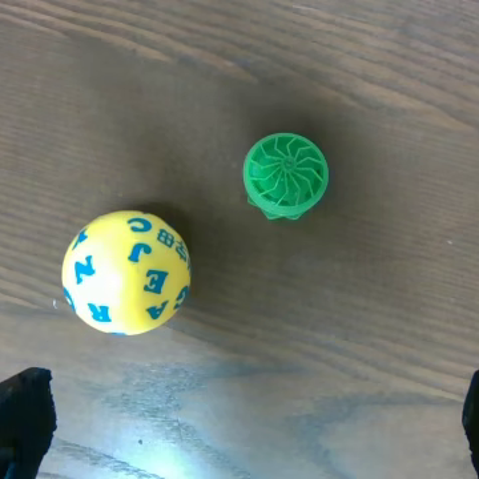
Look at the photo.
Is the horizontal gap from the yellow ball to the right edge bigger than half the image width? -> Yes
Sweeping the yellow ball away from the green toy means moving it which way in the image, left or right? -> Left
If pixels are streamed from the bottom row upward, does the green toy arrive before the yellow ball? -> No
